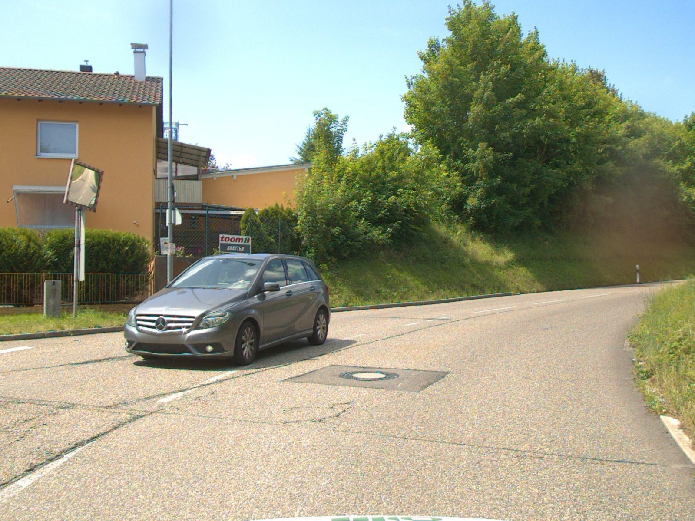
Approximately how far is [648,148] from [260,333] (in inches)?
1850

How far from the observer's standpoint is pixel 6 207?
23.8 meters

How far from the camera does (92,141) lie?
2460 centimetres

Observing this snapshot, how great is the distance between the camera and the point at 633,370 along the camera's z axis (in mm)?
9130

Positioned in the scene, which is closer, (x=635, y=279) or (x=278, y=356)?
(x=278, y=356)

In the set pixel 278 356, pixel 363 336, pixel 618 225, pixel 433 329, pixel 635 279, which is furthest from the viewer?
pixel 618 225

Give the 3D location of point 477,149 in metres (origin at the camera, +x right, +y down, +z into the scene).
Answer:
(6.25, -5.09, 33.63)

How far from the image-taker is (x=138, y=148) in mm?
24981

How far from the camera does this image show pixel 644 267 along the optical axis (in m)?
45.8

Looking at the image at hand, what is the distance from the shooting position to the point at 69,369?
9.25m

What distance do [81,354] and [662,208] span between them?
52.0 m

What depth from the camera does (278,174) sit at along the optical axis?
34.3 meters

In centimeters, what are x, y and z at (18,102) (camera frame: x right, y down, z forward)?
(-1127, -517, 2408)

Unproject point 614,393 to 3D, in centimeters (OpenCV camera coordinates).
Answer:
(295, 140, 774)

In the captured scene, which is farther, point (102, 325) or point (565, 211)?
point (565, 211)

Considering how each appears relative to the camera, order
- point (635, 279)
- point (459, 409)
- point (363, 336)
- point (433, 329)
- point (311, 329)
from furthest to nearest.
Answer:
point (635, 279), point (433, 329), point (363, 336), point (311, 329), point (459, 409)

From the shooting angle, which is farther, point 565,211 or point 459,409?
point 565,211

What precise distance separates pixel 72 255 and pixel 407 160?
1837cm

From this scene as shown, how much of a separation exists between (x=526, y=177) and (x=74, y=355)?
30.4 meters

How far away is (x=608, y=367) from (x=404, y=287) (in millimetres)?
16318

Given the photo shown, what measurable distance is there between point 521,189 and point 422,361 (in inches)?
1080

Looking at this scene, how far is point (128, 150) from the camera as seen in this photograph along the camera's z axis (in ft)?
81.7

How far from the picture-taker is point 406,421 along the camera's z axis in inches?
253
